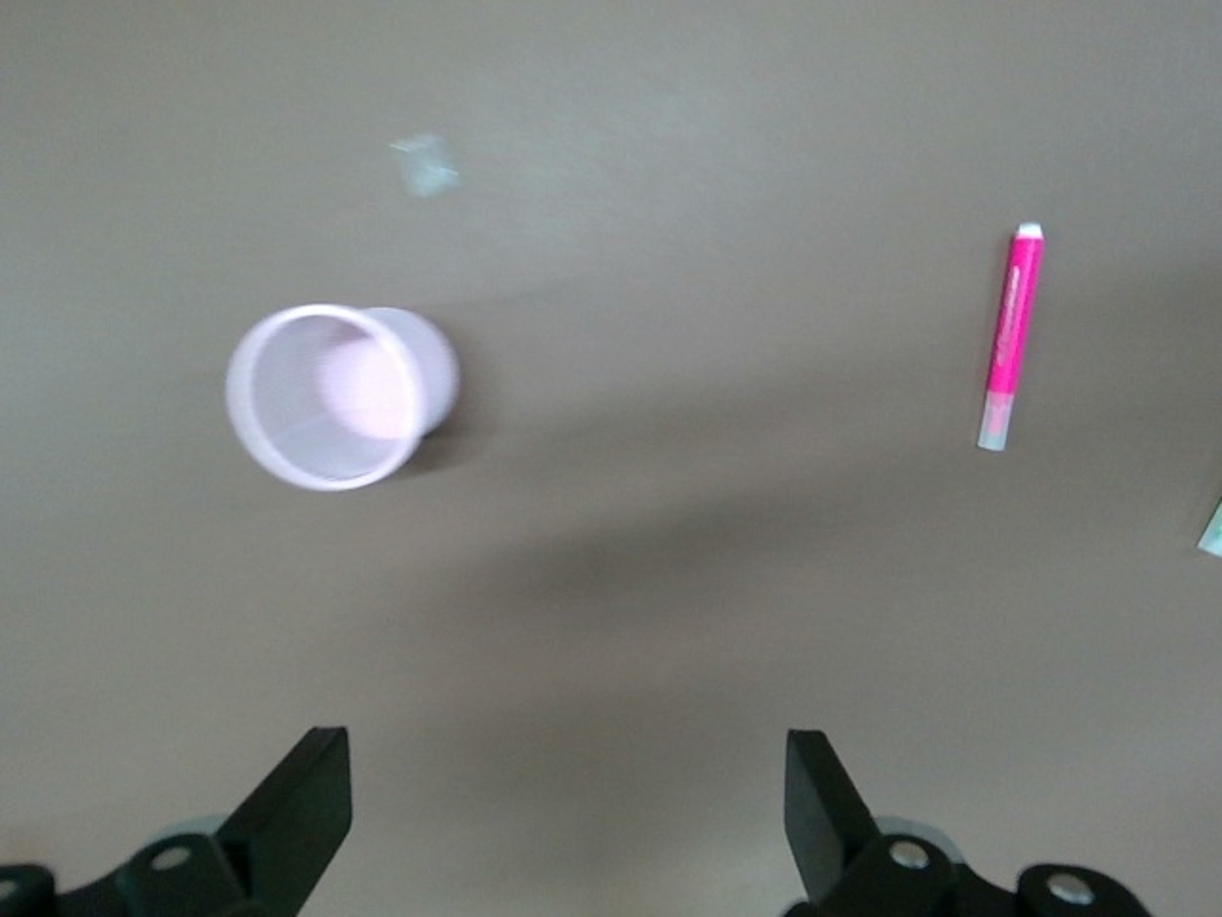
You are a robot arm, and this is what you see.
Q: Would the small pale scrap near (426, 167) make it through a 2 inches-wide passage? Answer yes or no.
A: Yes
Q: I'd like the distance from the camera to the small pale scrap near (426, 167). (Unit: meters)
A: About 0.405 meters from the camera.
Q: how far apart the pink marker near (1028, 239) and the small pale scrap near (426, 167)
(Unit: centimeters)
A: My estimate is 34.1 centimeters.
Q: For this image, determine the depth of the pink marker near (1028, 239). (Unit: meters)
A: 0.418 meters or so.
